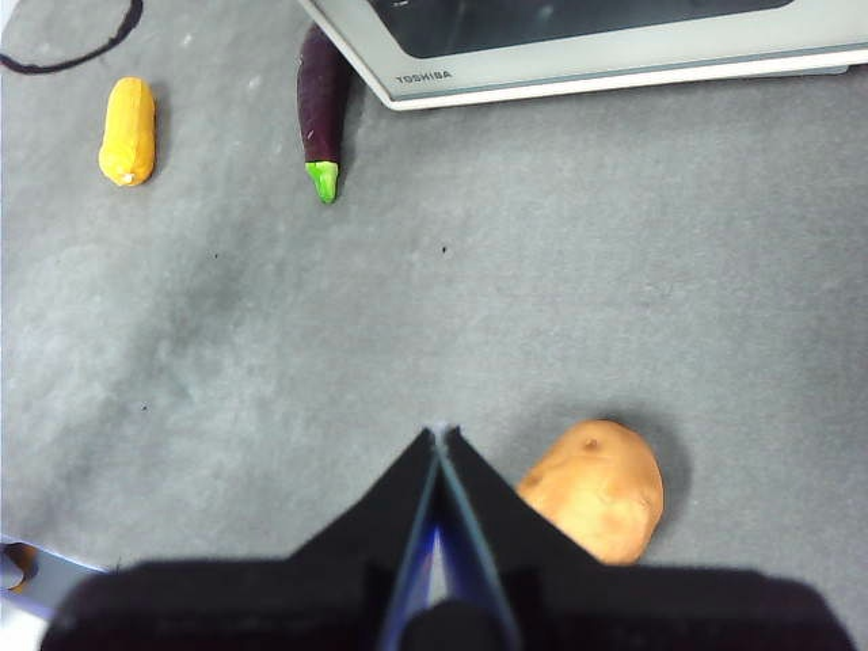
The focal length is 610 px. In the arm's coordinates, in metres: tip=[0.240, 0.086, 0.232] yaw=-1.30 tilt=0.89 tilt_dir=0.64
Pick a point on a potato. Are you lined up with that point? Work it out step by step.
Potato: pixel (596, 490)
Spot straight below the gripper: (592, 531)
Gap right in the image ≈ 0.004 m
Gap up in the image ≈ 0.017 m
Image right, in the arm's axes = (cos(yaw), sin(yaw)) = (cos(-1.30), sin(-1.30)) = (0.267, -0.964)
Image up, in the arm's axes = (-sin(yaw), cos(yaw)) = (0.964, 0.267)
Move = gap right × image right + gap up × image up = 0.004 × (0.267, -0.964) + 0.017 × (0.964, 0.267) = (0.017, 0.001) m
New position = tip + move = (0.240, 0.086) + (0.017, 0.001) = (0.257, 0.087) m
Distance to move = √(0.017² + 0.001²) = 0.017 m
Lined up (within 0.02 m)? 0.017 < 0.02, so yes
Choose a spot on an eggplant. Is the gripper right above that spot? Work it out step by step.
Eggplant: pixel (322, 110)
Spot straight below the gripper: (592, 531)
Gap right in the image ≈ -0.175 m
Gap up in the image ≈ 0.312 m
Image right, in the arm's axes = (cos(yaw), sin(yaw)) = (cos(-1.30), sin(-1.30)) = (0.267, -0.964)
Image up, in the arm's axes = (-sin(yaw), cos(yaw)) = (0.964, 0.267)
Move = gap right × image right + gap up × image up = -0.175 × (0.267, -0.964) + 0.312 × (0.964, 0.267) = (0.254, 0.252) m
New position = tip + move = (0.240, 0.086) + (0.254, 0.252) = (0.494, 0.338) m
Distance to move = √(0.254² + 0.252²) = 0.358 m
Lined up (within 0.02 m)? 0.358 ≥ 0.02, so no
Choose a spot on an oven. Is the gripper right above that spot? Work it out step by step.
Oven: pixel (583, 56)
Spot straight below the gripper: (592, 531)
Gap right in the image ≈ 0.024 m
Gap up in the image ≈ 0.259 m
Image right, in the arm's axes = (cos(yaw), sin(yaw)) = (cos(-1.30), sin(-1.30)) = (0.267, -0.964)
Image up, in the arm's axes = (-sin(yaw), cos(yaw)) = (0.964, 0.267)
Move = gap right × image right + gap up × image up = 0.024 × (0.267, -0.964) + 0.259 × (0.964, 0.267) = (0.256, 0.046) m
New position = tip + move = (0.240, 0.086) + (0.256, 0.046) = (0.496, 0.132) m
Distance to move = √(0.256² + 0.046²) = 0.260 m
Lined up (within 0.02 m)? 0.260 ≥ 0.02, so no
